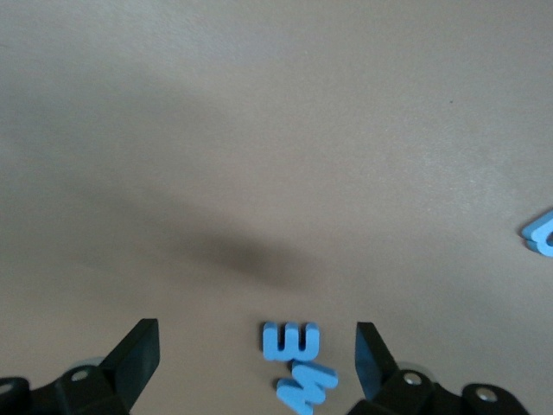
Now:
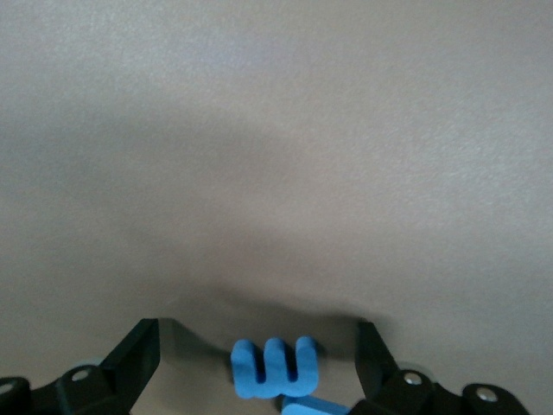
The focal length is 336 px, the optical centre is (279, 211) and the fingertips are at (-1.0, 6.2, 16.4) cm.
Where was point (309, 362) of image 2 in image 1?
[314, 338]
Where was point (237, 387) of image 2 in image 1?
[264, 352]
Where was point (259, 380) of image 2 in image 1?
[280, 349]
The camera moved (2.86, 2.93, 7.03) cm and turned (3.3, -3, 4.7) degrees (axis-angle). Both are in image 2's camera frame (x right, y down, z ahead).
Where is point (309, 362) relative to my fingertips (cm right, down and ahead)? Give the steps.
In image 1: (314, 338)
Lens distortion: small
Without the rotation = (314, 338) rotated by (-3.3, 3, -4.7) degrees = (344, 358)
Parallax in x = 344 - 309 = 35 px
Pixels from centre = 344 - 279 = 65 px
Depth = (focal length * move right - pixels from centre * move ahead) / parallax = (336 * 2.86 - 65 * 7.03) / 35 = (960.96 - 456.95) / 35 = 504.01 / 35 = 14.4 cm
Right of the camera = (x - centre x) * depth / focal length = (309 - 279) * 14.4 / 336 = 1.3 cm
Down from the camera = (y - centre y) * depth / focal length = (362 - 211) * 14.4 / 336 = 6.5 cm
Offset = (right, down, depth) - fingertips = (1.3, 6.5, 14.4) - (-1.0, 6.2, 16.4) = (2.3, 0.3, -2.0) cm
If I closed now, would that point be between the fingertips? maybe
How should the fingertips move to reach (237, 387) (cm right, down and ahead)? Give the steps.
In image 1: (264, 352)
Lens distortion: small
Without the rotation = (264, 352) rotated by (-3.3, 3, -4.7) degrees = (294, 375)
Parallax in x = 294 - 237 = 57 px
Pixels from centre = 294 - 279 = 15 px
Depth = (focal length * move right - pixels from centre * move ahead) / parallax = (336 * 2.86 - 15 * 7.03) / 57 = (960.96 - 105.45) / 57 = 855.51 / 57 = 15.0 cm
Right of the camera = (x - centre x) * depth / focal length = (237 - 279) * 15.0 / 336 = -1.9 cm
Down from the camera = (y - centre y) * depth / focal length = (387 - 211) * 15.0 / 336 = 7.9 cm
Offset = (right, down, depth) - fingertips = (-1.9, 7.9, 15.0) - (-1.0, 6.2, 16.4) = (-0.9, 1.7, -1.4) cm
If I closed now, would that point be between the fingertips? maybe
